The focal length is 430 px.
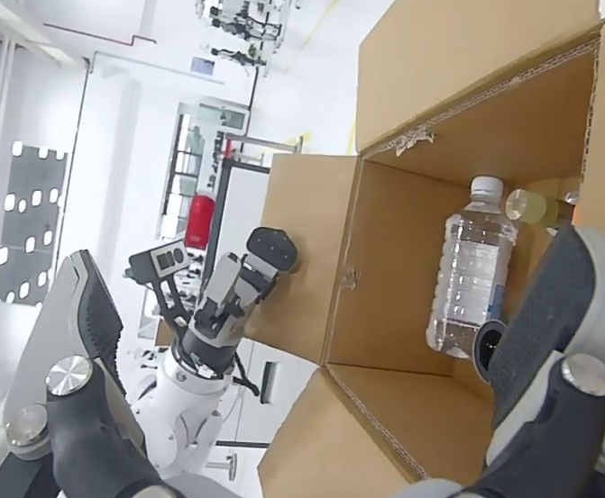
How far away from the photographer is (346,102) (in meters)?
2.89

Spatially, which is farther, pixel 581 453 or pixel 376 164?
pixel 376 164

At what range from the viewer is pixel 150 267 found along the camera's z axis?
0.46 m

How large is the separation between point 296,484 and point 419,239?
0.26 meters

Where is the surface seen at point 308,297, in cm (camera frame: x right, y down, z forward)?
(0.6, 5.8, 48.6)

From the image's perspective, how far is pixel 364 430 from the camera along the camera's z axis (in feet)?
1.08

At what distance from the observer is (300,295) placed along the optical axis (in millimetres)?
494

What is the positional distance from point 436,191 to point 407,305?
5.14 inches

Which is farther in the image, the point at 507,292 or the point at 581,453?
the point at 507,292

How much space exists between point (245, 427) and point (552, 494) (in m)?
1.14

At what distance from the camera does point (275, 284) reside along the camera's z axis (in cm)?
49.5

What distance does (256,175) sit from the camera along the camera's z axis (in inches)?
39.61

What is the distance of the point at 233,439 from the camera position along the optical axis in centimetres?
111.9

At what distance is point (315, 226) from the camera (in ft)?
1.63

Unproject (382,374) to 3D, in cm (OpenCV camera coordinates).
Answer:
(7.9, 12.8, 45.1)

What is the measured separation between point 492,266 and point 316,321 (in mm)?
185
